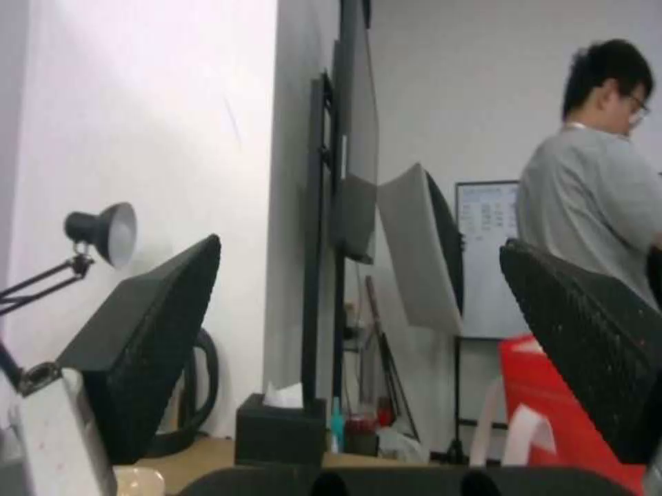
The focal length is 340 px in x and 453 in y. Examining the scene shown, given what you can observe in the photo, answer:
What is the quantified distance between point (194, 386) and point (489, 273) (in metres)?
2.354

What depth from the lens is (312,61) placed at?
4.215 ft

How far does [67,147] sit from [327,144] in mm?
831

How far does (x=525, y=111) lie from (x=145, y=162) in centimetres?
310.0

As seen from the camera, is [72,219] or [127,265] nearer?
[72,219]

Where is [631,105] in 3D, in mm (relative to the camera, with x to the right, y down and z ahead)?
(940, -335, 1046)

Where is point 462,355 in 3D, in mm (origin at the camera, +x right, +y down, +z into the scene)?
(1146, 706, 2927)

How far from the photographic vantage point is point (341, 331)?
59.86 inches

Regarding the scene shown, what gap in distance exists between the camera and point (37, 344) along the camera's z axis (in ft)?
3.353

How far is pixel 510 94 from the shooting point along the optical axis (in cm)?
301.5

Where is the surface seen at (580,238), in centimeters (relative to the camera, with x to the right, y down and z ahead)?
(72.0, -2.1, 96.2)

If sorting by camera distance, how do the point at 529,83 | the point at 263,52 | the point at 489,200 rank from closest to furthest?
the point at 263,52 → the point at 489,200 → the point at 529,83

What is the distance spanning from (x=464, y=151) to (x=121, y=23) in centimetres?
275.9

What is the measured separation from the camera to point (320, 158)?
1028mm

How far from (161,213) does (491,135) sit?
290.3 centimetres

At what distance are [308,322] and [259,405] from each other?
25.8 centimetres

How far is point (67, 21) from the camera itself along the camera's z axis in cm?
109.6

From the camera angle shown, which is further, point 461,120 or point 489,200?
point 461,120

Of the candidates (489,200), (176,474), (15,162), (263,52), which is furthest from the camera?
(489,200)

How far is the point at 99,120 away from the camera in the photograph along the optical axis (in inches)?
41.35

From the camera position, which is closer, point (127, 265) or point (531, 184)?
point (127, 265)

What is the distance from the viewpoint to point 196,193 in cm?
96.2

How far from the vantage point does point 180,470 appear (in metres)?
0.738
